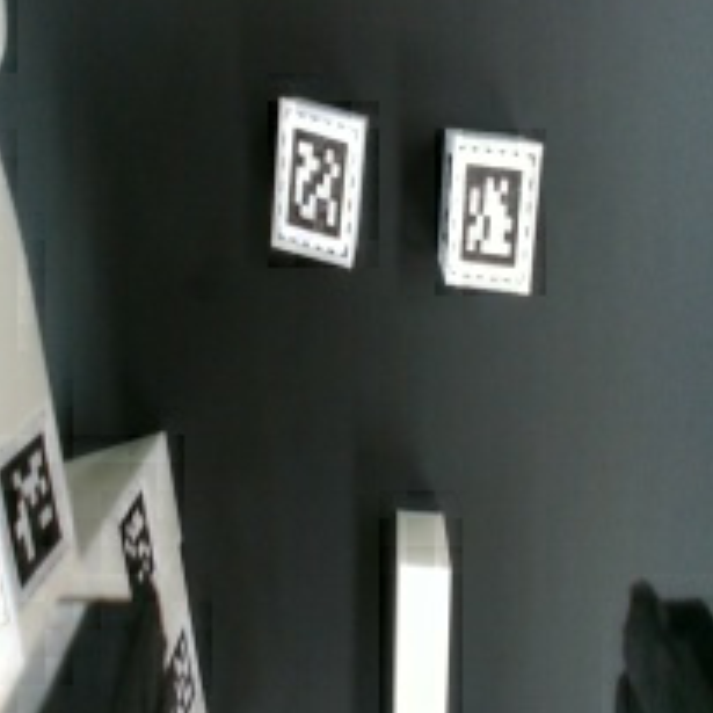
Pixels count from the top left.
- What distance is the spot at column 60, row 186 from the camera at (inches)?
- 9.2 inches.
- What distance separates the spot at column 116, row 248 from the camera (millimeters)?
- 238 millimeters.
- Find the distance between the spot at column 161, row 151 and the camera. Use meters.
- 0.231 meters.
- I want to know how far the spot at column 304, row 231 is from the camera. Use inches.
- 8.0 inches.
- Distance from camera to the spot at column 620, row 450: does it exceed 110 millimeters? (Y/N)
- Y.
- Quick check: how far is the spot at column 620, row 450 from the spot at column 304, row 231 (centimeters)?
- 14.8 centimeters.
